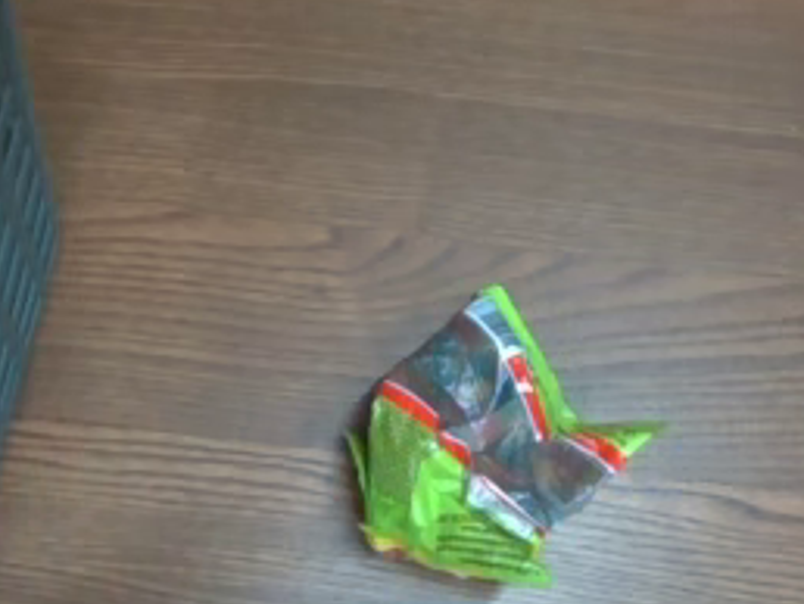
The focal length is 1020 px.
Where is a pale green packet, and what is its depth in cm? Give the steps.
Pixel: (484, 459)
Opposite edges: (387, 374), (555, 522)
Span in the image = sqrt((555 - 387)**2 + (522 - 374)**2) = 224 px
Actual span ~ 10.7 cm
Distance from the camera = focal length * actual span / span in the image = 1020 * 10.7 / 224 = 48.7 cm
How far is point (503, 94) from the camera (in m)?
0.587
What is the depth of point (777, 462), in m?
0.538
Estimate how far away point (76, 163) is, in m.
0.553
